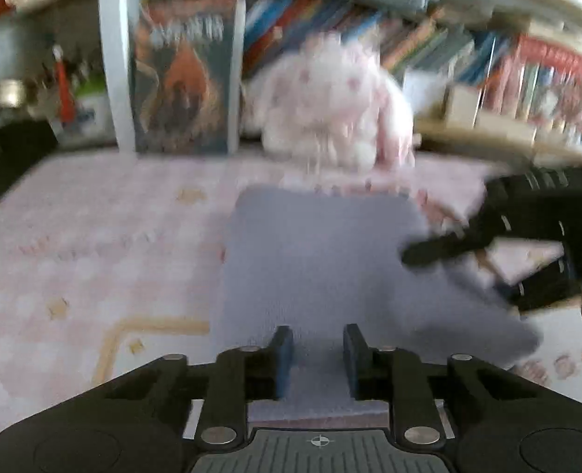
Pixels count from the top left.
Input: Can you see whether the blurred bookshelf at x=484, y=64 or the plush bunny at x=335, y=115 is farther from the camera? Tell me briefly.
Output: The more distant is the blurred bookshelf.
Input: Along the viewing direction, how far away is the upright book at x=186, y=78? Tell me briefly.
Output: Close to 434 millimetres.
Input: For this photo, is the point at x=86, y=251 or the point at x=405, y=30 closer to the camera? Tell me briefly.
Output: The point at x=86, y=251.
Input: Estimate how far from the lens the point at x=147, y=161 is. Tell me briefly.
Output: The point at x=147, y=161 sits about 482 millimetres away.
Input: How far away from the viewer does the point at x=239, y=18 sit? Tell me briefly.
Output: About 399 millimetres.
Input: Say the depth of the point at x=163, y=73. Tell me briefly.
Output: Roughly 439 millimetres from the viewpoint.
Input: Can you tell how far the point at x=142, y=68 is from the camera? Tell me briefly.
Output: I'd estimate 442 millimetres.
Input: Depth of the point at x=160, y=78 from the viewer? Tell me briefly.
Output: Maybe 443 millimetres.
